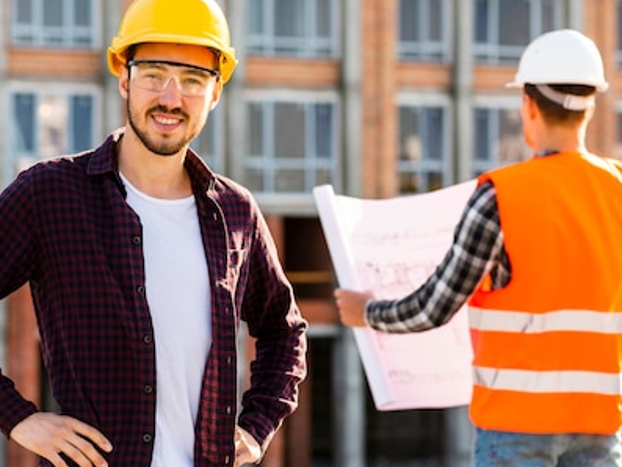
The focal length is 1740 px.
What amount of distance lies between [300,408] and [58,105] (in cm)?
799

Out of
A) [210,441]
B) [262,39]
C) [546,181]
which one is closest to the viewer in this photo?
[210,441]

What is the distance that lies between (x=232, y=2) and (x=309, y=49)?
6.97 ft

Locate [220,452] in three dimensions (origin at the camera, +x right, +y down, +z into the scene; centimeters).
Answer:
(-22, 53, 421)

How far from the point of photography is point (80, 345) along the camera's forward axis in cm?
412

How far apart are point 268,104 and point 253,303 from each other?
3051 centimetres

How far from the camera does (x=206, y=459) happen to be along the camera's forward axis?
4.19 meters

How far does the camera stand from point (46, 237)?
4169 millimetres

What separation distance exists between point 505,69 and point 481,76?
0.68 metres

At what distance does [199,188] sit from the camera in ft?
14.5

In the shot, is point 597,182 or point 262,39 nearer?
point 597,182

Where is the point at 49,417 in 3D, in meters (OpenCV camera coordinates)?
(-0.61, 0.43, 4.04)

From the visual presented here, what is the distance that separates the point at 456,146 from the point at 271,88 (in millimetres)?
4060

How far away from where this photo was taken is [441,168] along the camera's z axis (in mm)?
36038

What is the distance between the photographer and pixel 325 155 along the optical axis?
3534 cm

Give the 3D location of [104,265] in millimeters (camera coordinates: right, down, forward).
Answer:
(-492, 76, 4136)

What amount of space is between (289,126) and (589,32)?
6.99m

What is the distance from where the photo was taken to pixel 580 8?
3675 centimetres

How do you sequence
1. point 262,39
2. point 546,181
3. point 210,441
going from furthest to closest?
point 262,39 → point 546,181 → point 210,441

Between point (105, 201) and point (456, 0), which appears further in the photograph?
point (456, 0)

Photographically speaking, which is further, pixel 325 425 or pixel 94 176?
pixel 325 425

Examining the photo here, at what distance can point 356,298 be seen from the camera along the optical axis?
242 inches

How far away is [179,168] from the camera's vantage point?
439 cm
